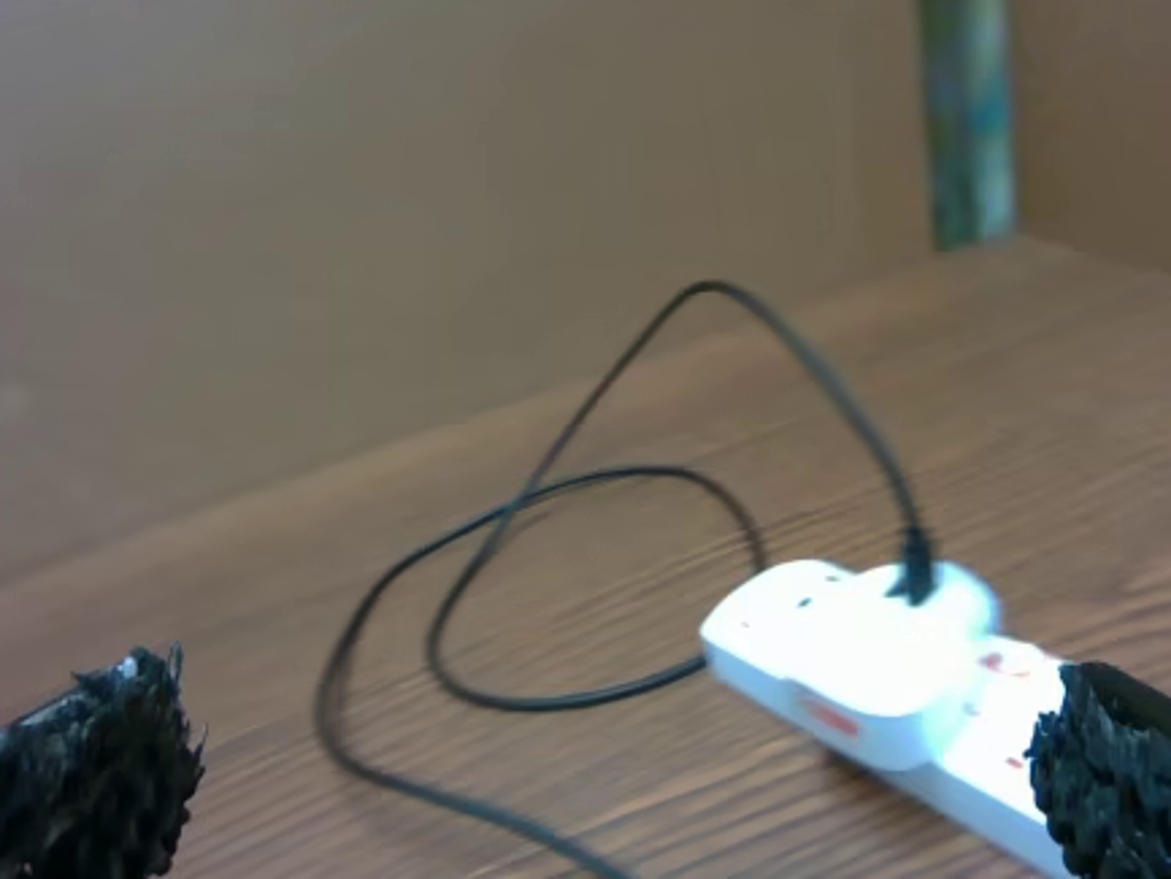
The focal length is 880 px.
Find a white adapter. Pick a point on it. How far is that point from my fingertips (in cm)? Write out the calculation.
Where the fingertips would meet: pixel (631, 709), depth ≈ 9.5 cm
White adapter: pixel (877, 672), depth ≈ 27.6 cm
Forward = object depth - fingertip depth = 27.6 - 9.5 = 18.1 cm
Right of the fingertips ≈ 7.7 cm
Down from the fingertips ≈ 5.5 cm
Straight-line distance = √(forward² + right² + down²) = √(18.1² + 7.7² + 5.5²) = 20.4 cm
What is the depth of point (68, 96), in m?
0.509
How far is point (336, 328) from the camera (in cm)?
59.4
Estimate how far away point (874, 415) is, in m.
0.529
